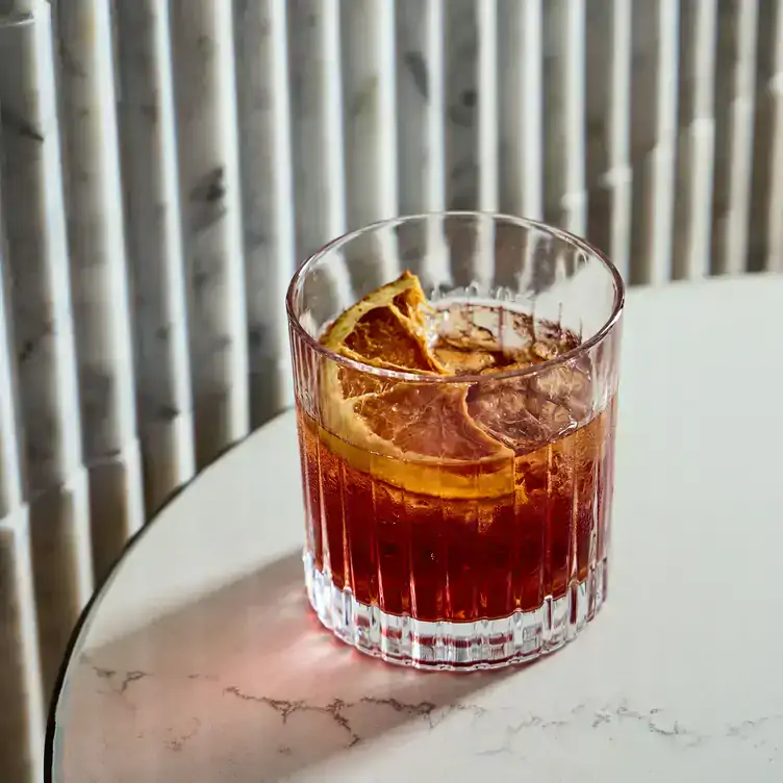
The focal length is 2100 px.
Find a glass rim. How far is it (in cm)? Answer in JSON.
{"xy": [466, 376], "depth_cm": 49.2}
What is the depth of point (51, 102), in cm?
66.3
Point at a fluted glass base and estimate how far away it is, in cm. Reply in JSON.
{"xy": [456, 636], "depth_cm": 53.4}
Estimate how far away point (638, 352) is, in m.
0.659
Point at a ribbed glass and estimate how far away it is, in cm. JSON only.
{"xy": [457, 507], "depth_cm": 51.3}
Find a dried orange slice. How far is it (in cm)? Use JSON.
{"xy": [405, 409], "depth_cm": 50.3}
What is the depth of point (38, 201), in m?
0.673
